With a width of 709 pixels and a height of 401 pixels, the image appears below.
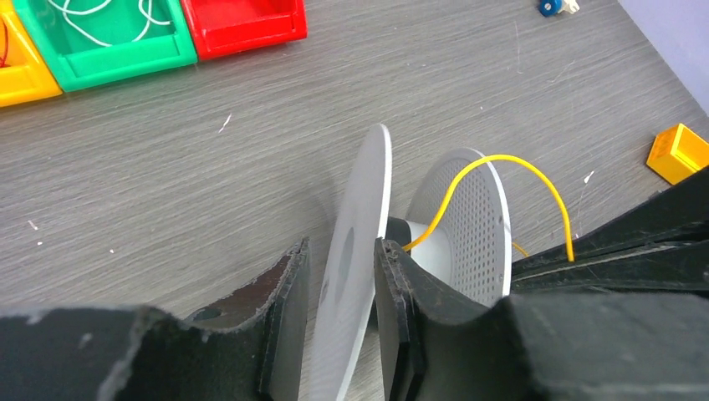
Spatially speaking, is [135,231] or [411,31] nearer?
[135,231]

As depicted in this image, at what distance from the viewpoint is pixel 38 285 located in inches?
11.51

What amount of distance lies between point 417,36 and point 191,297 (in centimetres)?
41.1

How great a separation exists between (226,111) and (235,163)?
61mm

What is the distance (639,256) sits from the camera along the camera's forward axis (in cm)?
14.0

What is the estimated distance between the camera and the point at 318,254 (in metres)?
0.35

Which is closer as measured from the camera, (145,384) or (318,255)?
(145,384)

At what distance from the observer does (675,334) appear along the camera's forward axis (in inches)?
1.30

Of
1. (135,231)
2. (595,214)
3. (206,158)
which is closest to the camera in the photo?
(135,231)

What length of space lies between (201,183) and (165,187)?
32 millimetres

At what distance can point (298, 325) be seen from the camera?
0.11 m

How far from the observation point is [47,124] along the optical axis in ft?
1.10

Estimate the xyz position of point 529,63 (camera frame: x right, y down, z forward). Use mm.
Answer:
(248, -196, 508)

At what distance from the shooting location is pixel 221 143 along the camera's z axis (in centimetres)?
36.7

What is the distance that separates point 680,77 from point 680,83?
0.054 feet

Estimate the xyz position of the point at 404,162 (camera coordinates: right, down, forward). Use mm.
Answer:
(56, -44, 408)

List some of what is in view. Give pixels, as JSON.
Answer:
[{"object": "cable", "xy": [502, 159]}]

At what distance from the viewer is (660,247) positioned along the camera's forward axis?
13.6 centimetres
